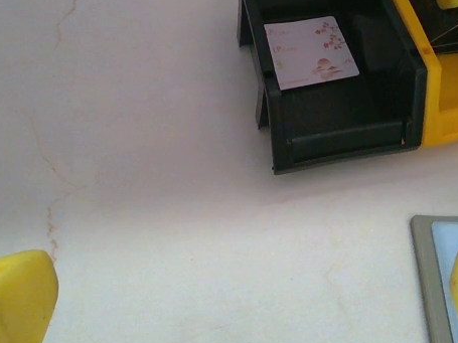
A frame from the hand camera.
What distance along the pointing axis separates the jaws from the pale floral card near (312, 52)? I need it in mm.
Around 297 mm forward.
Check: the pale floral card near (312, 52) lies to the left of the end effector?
no
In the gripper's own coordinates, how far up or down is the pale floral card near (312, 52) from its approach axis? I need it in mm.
Move 31 mm down.
